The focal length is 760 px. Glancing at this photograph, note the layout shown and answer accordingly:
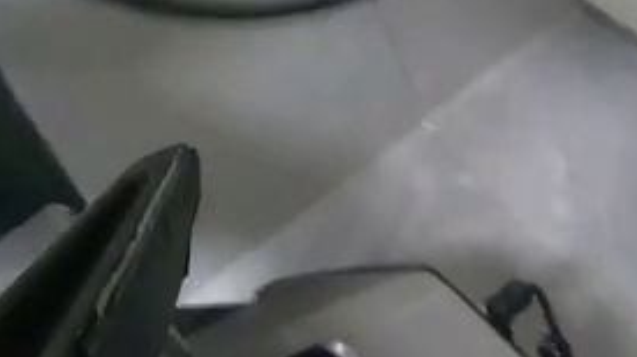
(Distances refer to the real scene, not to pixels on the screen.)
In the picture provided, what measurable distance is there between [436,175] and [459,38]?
172mm

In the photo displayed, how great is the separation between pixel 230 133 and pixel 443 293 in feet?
0.96

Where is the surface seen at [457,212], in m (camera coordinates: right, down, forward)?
(0.170, 0.040, 0.904)

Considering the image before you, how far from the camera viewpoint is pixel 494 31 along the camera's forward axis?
91.6 cm

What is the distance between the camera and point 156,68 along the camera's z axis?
775mm

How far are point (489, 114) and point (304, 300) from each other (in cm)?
35.4

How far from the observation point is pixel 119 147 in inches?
32.26

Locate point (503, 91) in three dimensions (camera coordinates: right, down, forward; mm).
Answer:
(242, -114, 961)

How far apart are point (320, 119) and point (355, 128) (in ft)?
0.19

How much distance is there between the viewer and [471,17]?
88.7 centimetres

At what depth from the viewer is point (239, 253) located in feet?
3.25

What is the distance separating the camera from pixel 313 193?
97.8cm

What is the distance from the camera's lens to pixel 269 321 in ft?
2.55

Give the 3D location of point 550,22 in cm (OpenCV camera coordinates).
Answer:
(29.9, -20.2, 94.3)

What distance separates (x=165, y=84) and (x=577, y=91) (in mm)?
486

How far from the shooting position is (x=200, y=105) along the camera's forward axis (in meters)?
0.82

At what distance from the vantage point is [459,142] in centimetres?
95.4

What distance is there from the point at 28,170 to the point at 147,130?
257 mm
